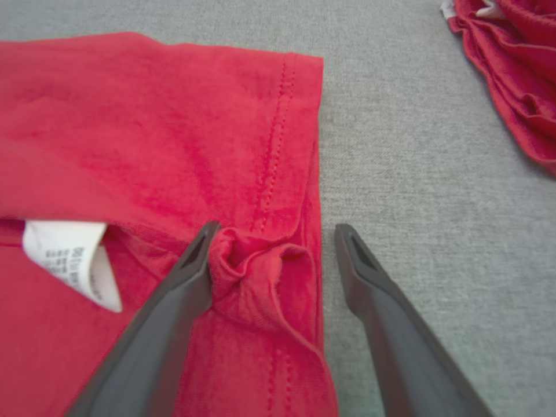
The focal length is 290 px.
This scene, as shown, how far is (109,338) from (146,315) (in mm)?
29

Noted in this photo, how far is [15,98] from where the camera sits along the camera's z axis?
0.117m

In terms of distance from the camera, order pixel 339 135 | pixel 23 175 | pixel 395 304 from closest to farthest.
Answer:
1. pixel 395 304
2. pixel 23 175
3. pixel 339 135

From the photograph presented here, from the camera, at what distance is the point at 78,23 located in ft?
0.537

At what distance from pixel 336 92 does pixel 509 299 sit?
0.109 metres

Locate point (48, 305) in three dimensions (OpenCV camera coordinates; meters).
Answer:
(-0.073, 0.031, 0.086)

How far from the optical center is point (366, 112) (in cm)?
13.4

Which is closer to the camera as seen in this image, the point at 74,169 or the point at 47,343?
the point at 47,343

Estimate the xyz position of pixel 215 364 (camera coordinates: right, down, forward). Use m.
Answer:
(-0.018, 0.045, 0.082)

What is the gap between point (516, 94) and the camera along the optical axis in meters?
0.139

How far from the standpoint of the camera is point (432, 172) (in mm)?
119

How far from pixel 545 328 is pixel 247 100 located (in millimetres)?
134

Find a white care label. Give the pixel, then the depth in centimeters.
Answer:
(71, 261), 7.6 centimeters

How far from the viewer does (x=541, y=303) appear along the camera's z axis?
97 mm

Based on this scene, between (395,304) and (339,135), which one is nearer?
(395,304)

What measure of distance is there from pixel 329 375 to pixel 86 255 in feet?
0.249

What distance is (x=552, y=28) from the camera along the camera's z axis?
0.134 m

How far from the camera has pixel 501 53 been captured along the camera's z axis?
0.153m
